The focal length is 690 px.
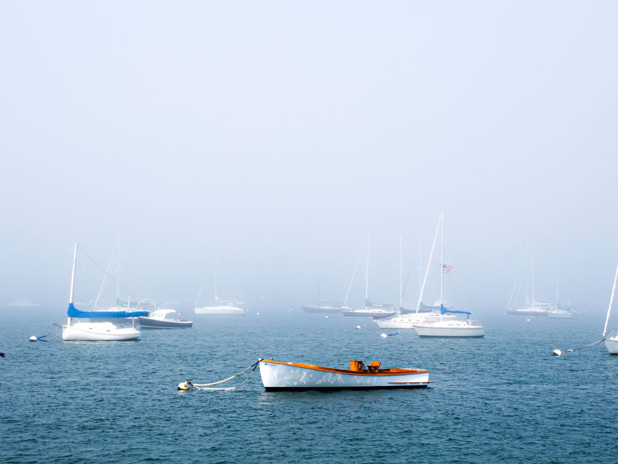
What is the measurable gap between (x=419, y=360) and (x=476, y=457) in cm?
4133

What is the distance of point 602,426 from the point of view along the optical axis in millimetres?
41049

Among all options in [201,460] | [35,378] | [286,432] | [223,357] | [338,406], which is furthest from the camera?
[223,357]

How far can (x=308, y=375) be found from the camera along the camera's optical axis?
50.6 m

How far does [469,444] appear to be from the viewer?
36.2 meters

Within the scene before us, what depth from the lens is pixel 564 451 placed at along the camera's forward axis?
3490 centimetres

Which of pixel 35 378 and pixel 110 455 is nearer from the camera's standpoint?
pixel 110 455

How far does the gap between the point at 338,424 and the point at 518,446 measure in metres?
10.3

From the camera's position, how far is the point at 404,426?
40.4 meters

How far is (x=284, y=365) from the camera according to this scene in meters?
50.3

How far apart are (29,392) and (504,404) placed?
33.7 metres

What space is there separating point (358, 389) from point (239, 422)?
14.4 metres

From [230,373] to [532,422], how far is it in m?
29.2

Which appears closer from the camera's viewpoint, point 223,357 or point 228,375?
point 228,375

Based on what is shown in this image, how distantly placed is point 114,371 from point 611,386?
4294 centimetres

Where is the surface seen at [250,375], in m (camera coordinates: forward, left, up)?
(58.82, 4.91, -12.11)

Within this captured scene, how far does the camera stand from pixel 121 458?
3239 cm

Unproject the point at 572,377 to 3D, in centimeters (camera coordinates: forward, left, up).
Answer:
(6220, -2381, -1311)

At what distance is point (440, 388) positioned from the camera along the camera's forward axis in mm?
54238

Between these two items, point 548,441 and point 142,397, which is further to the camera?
point 142,397

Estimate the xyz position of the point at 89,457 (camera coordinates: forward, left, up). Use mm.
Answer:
(32422, 10153, -10452)

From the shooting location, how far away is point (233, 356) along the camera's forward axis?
78587 mm

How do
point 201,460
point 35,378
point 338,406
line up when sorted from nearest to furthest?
point 201,460, point 338,406, point 35,378
